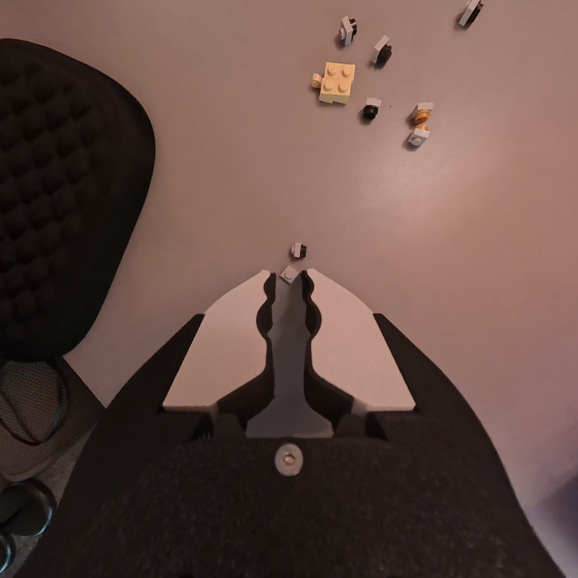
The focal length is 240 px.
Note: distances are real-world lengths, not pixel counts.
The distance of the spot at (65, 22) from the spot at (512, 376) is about 34.6 centimeters.
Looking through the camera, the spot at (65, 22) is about 15.0 centimeters away.
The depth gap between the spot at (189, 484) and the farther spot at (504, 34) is 8.5 centimeters.
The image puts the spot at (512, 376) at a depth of 14.2 centimeters.
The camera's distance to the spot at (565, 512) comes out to 14.6 centimeters.
